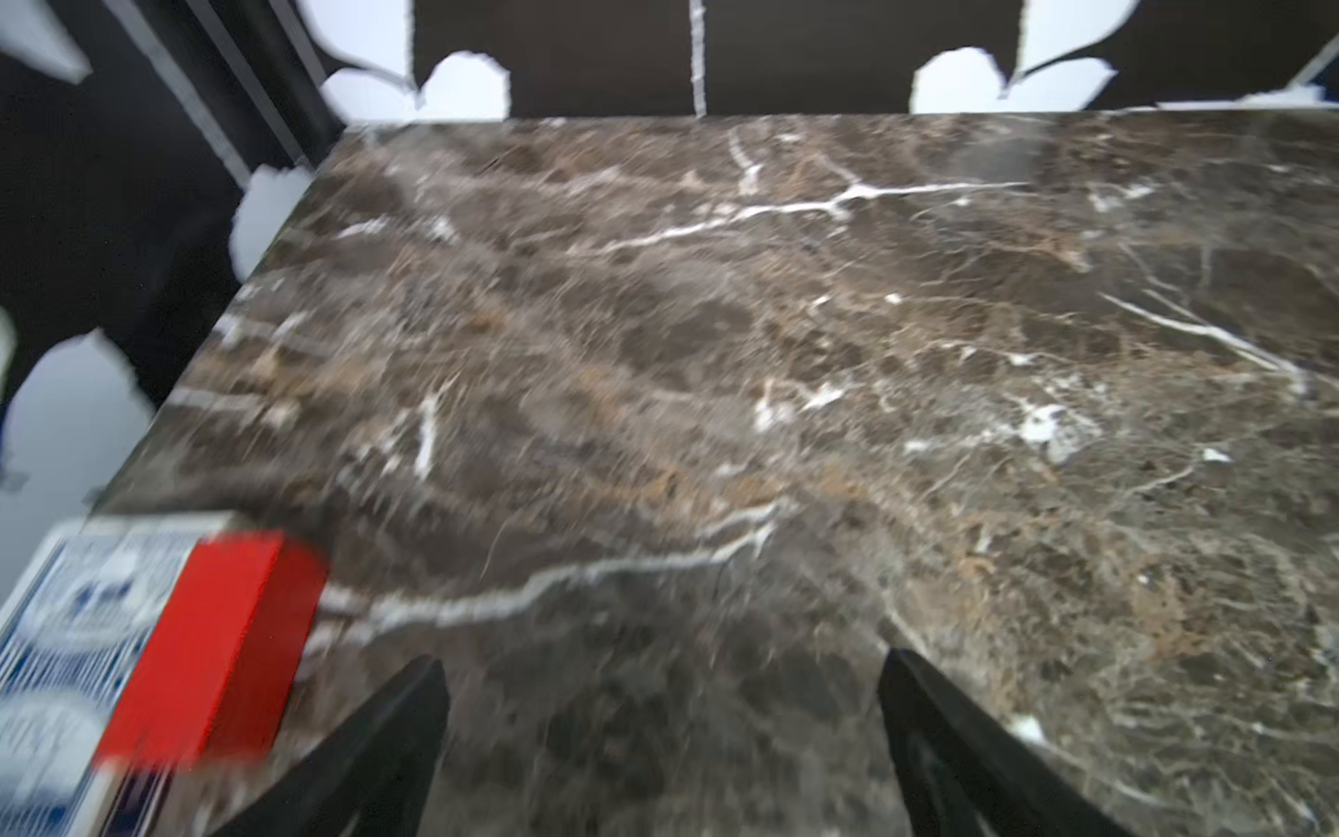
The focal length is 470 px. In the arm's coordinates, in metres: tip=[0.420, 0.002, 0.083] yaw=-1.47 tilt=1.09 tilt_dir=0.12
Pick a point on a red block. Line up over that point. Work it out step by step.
Red block: pixel (211, 646)
Spot straight below the gripper: (664, 707)
Gap right in the picture ≈ -0.135 m
Gap up in the picture ≈ 0.012 m
Picture right, in the arm's axes = (cos(yaw), sin(yaw)) = (cos(-1.47), sin(-1.47)) = (0.101, -0.995)
Picture up, in the arm's axes = (-sin(yaw), cos(yaw)) = (0.995, 0.101)
Move = gap right × picture right + gap up × picture up = -0.135 × (0.101, -0.995) + 0.012 × (0.995, 0.101) = (-0.002, 0.136) m
Target = tip + move = (0.420, 0.002) + (-0.002, 0.136) = (0.418, 0.138) m
Length of the move = √((-0.002)² + 0.136²) = 0.136 m
Lined up before the move (within 0.02 m)? 0.136 ≥ 0.02, so no
